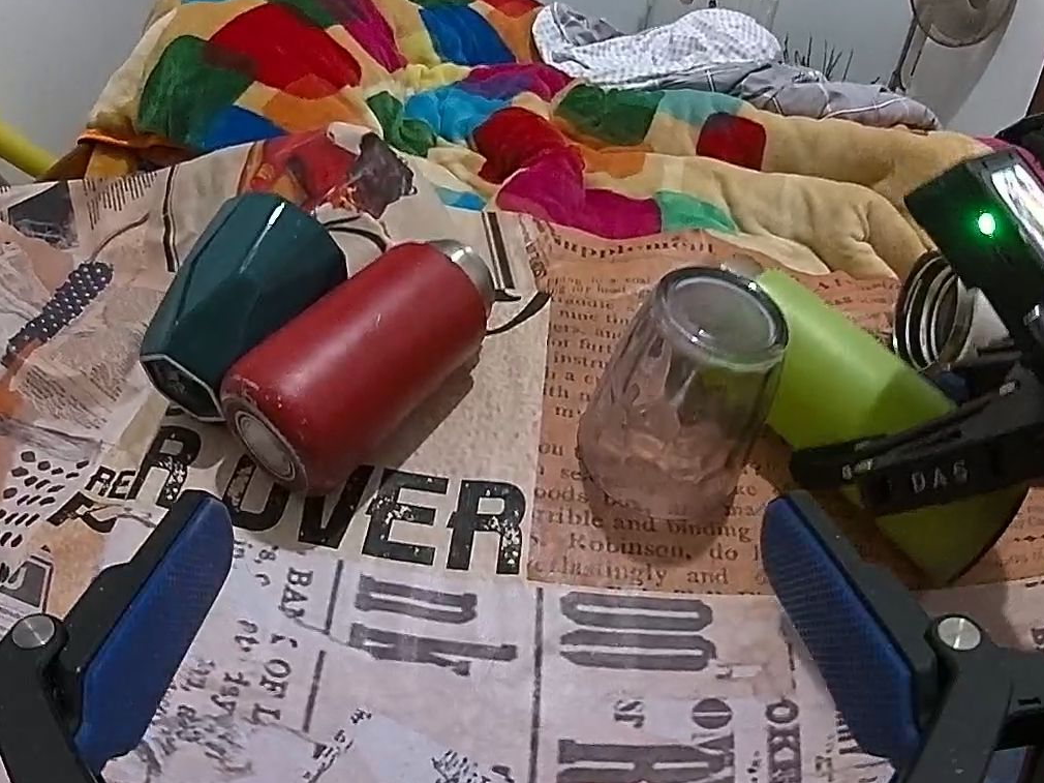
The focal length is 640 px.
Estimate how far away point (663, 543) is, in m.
0.235
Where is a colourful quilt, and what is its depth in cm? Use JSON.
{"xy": [268, 49], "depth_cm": 60.7}
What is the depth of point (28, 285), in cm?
42.6
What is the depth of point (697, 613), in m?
0.212
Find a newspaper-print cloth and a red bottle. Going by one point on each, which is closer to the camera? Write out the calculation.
Newspaper-print cloth: at (486, 726), depth ≈ 17.7 cm
Red bottle: at (314, 399), depth ≈ 21.1 cm
Comparison: 17.7 < 21.1
Closer: newspaper-print cloth
